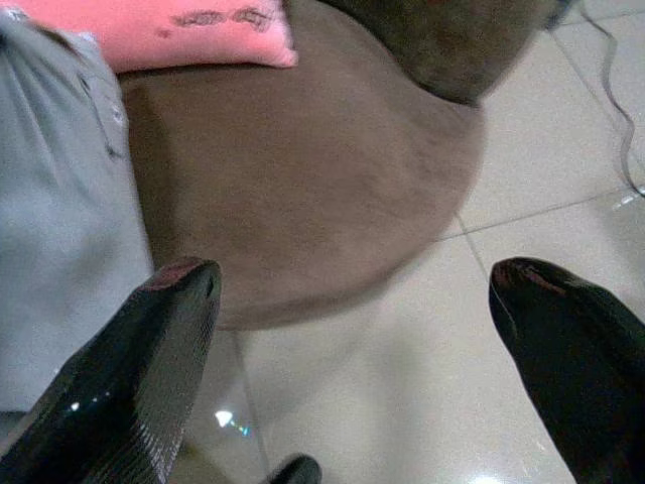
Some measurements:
closest between the spot at pixel [356, 410] and the spot at pixel [187, 28]	The spot at pixel [187, 28]
farther of the spot at pixel [164, 277] and the spot at pixel [626, 354]	The spot at pixel [164, 277]
less depth (the spot at pixel [196, 146] vs the spot at pixel [519, 311])	The spot at pixel [519, 311]
